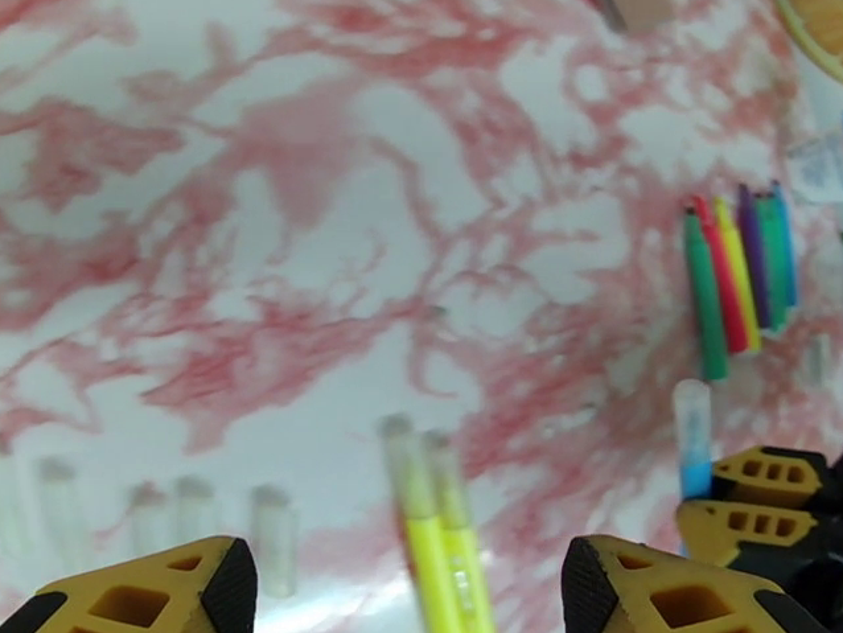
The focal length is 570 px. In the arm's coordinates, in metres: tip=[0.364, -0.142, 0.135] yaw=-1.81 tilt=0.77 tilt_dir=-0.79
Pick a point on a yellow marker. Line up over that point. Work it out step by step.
Yellow marker: pixel (731, 238)
Where the gripper would land: (261, 463)
Gap right in the image: about 0.321 m
Gap up in the image: about 0.129 m
Image right, in the arm's axes = (cos(yaw), sin(yaw)) = (cos(-1.81), sin(-1.81)) = (-0.237, -0.972)
Image up, in the arm's axes = (-sin(yaw), cos(yaw)) = (0.972, -0.237)
Move = gap right * image right + gap up * image up = 0.321 * (-0.237, -0.972) + 0.129 * (0.972, -0.237) = (0.049, -0.343) m
New position = tip + move = (0.364, -0.142) + (0.049, -0.343) = (0.413, -0.485) m
Length of the move = sqrt(0.049^2 + (-0.343)^2) = 0.346 m
Lined up before the move (within 0.02 m)? 0.346 >= 0.02, so no
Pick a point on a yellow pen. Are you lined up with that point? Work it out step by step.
Yellow pen: pixel (412, 475)
Where the gripper would land: (261, 463)
Gap right in the image: about 0.064 m
Gap up in the image: about -0.007 m
Image right, in the arm's axes = (cos(yaw), sin(yaw)) = (cos(-1.81), sin(-1.81)) = (-0.237, -0.972)
Image up, in the arm's axes = (-sin(yaw), cos(yaw)) = (0.972, -0.237)
Move = gap right * image right + gap up * image up = 0.064 * (-0.237, -0.972) + (-0.007) * (0.972, -0.237) = (-0.022, -0.061) m
New position = tip + move = (0.364, -0.142) + (-0.022, -0.061) = (0.342, -0.203) m
Length of the move = sqrt((-0.022)^2 + (-0.061)^2) = 0.065 m
Lined up (within 0.02 m)? 0.065 >= 0.02, so no
